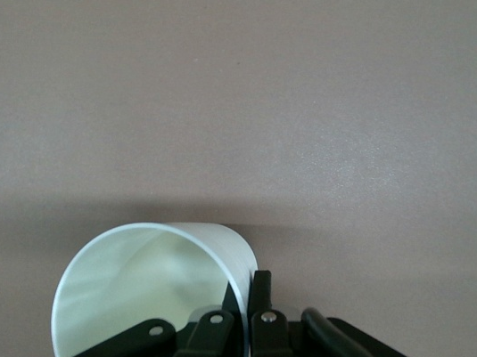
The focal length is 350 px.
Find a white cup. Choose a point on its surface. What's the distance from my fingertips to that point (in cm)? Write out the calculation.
Where the fingertips would meet: at (239, 290), depth ≈ 16.4 cm
White cup: at (140, 272), depth ≈ 19.1 cm
Ahead = object depth − fingertip depth = 19.1 − 16.4 = 2.7 cm
Right of the fingertips ≈ -5.7 cm
Down from the fingertips ≈ 0.0 cm
Straight-line distance = √(ahead² + right² + down²) = √(2.7² + (-5.7)² + 0.0²) = 6.3 cm
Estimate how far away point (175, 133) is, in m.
0.21
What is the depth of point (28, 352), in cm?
19.6
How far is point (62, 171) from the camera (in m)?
0.20
